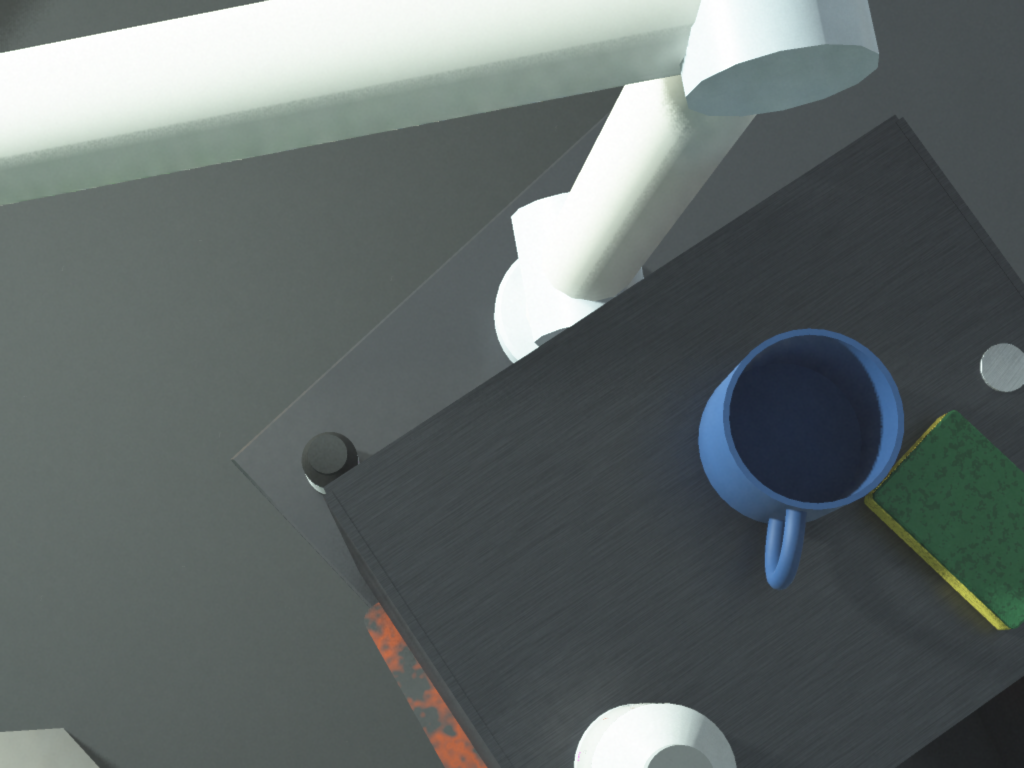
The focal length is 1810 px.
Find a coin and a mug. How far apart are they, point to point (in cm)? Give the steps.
Coin: pixel (1003, 367), depth ≈ 95.1 cm
Mug: pixel (800, 436), depth ≈ 93.8 cm
Difference in the image plane ≈ 11.5 cm
Depth difference = 95.1 − 93.8 = 1.3 cm
Total distance = √(difference in the image plane² + depth difference²) = √(11.5² + 1.3²) = 11.6 cm
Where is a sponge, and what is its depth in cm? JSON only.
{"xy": [961, 515], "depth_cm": 91.3}
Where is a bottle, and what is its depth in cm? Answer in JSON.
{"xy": [328, 459], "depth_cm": 137.7}
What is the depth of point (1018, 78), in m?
1.567
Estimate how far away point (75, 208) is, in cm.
214.7
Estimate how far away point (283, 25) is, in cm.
80.6
